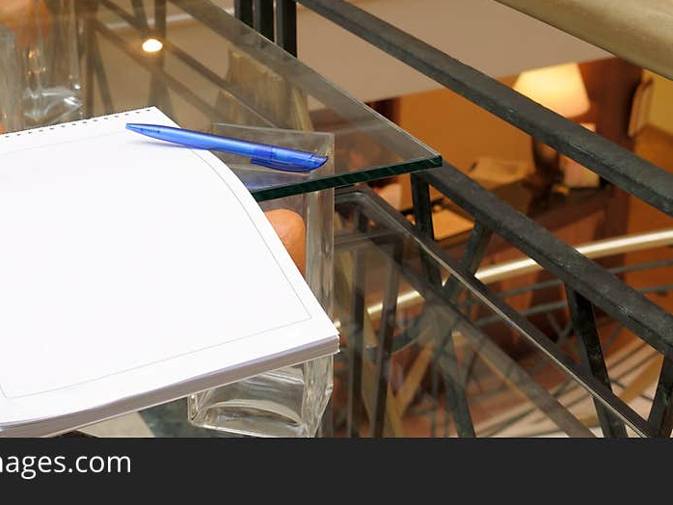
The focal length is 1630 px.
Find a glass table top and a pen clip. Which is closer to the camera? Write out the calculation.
Glass table top: at (184, 61), depth ≈ 140.0 cm
Pen clip: at (283, 165), depth ≈ 111.5 cm
Depths: 111.5 < 140.0
Closer: pen clip
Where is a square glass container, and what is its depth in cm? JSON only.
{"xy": [303, 381], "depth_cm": 123.6}
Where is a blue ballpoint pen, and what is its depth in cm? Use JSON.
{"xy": [235, 146], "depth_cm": 111.5}
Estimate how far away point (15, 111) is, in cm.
134.0
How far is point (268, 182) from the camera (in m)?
1.09
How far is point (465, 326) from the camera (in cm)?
126.5
